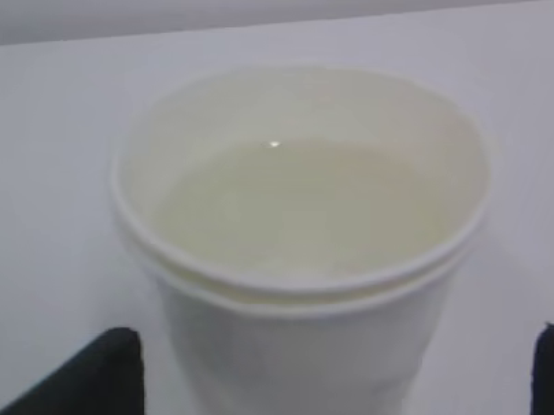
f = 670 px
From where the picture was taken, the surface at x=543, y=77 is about 0.332 meters away.
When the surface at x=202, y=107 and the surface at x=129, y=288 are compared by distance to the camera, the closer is the surface at x=129, y=288.
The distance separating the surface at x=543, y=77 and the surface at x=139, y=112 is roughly 0.198 meters.
